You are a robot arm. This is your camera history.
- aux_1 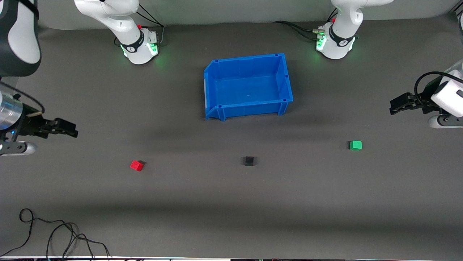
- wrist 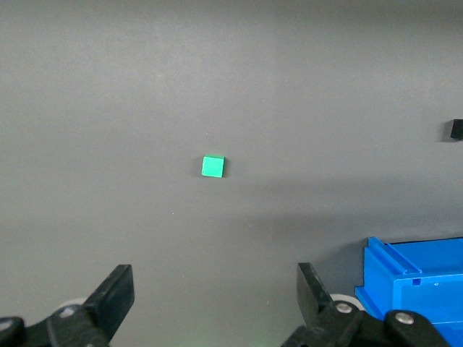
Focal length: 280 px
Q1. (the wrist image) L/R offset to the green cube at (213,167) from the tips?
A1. 2.9 cm left

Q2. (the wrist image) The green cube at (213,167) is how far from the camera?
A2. 52.1 cm

